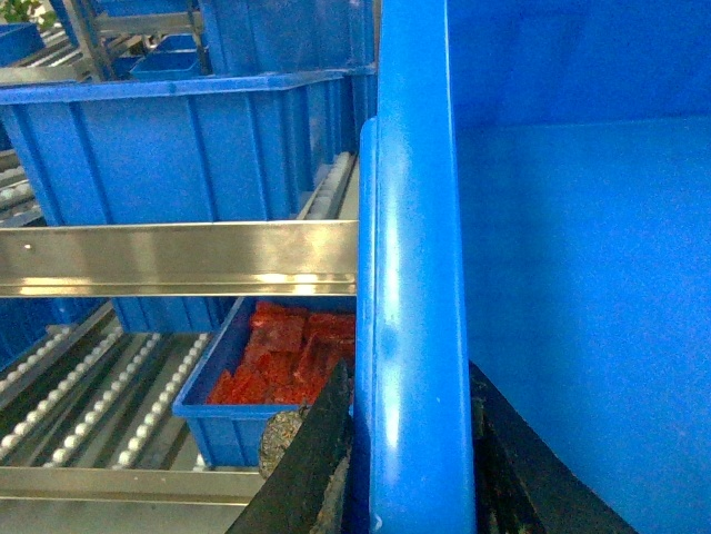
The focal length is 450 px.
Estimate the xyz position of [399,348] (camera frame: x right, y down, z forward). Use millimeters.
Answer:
(5, 12, 75)

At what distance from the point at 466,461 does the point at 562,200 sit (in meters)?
0.224

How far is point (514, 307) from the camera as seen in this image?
9.42 inches

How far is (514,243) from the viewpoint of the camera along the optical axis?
25.2cm

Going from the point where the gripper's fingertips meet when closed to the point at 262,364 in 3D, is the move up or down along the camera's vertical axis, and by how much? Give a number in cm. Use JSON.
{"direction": "down", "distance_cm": 18.1}

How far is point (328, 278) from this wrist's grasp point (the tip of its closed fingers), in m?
0.417

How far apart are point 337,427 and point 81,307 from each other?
1451 mm

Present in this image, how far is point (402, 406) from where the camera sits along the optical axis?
0.072 meters

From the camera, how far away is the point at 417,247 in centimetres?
8.1

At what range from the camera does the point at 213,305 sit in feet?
3.833

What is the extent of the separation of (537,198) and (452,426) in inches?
8.60

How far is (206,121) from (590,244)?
0.404m

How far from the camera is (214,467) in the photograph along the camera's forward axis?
2.834 ft

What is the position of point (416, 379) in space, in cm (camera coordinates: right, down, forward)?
(0.8, 1.7, 7.3)

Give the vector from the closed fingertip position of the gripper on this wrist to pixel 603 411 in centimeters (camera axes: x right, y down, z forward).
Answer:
(10.5, 4.2, 11.6)

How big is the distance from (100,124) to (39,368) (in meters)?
0.980

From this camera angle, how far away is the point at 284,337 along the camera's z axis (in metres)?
1.103

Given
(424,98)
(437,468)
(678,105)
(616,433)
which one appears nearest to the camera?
(437,468)

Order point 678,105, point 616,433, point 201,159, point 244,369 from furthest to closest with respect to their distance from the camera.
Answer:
point 244,369 → point 201,159 → point 678,105 → point 616,433

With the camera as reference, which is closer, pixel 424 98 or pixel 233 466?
pixel 424 98

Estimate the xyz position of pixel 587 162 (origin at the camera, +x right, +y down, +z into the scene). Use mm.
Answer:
(129, -67, 265)

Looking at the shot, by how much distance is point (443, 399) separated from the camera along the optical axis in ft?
0.238

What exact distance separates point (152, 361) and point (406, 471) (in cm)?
123.9

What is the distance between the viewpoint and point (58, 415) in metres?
1.058

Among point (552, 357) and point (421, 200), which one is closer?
point (421, 200)

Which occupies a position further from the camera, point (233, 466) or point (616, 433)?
point (233, 466)

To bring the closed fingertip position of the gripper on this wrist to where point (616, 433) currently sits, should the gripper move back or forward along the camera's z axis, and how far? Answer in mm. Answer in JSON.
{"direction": "forward", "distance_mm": 112}
